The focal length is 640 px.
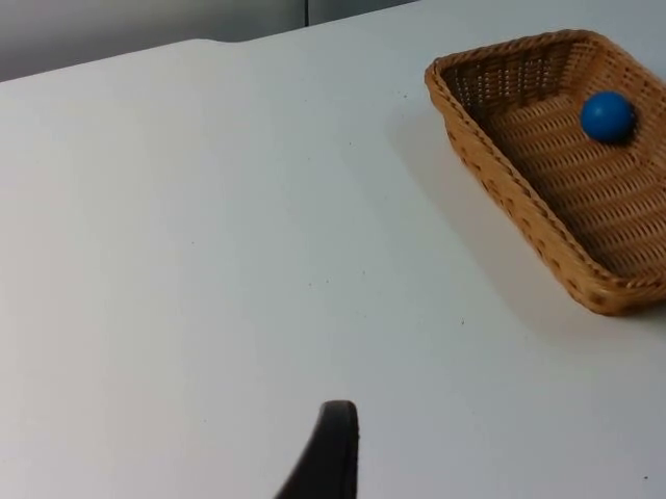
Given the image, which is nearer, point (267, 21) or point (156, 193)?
point (156, 193)

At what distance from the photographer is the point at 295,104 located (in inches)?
26.33

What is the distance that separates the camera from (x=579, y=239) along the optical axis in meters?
0.537

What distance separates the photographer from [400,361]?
0.464 meters

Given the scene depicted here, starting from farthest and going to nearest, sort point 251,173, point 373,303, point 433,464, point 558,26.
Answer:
point 558,26 > point 251,173 > point 373,303 > point 433,464

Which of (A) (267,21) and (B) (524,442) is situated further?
(A) (267,21)

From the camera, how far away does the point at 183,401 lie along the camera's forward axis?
44.4cm

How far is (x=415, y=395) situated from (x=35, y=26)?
58.2 cm

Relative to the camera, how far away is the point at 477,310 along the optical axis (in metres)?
0.494

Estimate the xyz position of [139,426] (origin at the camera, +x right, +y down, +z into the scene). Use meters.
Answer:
(-0.132, 0.111, 0.431)

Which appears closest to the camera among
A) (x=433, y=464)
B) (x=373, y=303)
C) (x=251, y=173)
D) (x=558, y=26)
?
(x=433, y=464)

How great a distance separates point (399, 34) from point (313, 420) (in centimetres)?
71.9

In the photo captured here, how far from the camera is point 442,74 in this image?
0.610 meters

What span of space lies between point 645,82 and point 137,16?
21.47 inches

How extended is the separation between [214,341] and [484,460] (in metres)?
0.207

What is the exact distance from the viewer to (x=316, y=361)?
0.464m

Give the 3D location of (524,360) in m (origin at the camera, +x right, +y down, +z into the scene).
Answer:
(0.136, 0.072, 0.464)

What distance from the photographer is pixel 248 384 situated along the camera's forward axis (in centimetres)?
45.2

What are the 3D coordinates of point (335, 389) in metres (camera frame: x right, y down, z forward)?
(-0.001, 0.091, 0.450)

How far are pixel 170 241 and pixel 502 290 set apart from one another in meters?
0.277

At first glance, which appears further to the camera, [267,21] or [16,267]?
[267,21]

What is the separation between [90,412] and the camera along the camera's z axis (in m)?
0.438

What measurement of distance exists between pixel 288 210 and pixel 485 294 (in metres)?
0.186
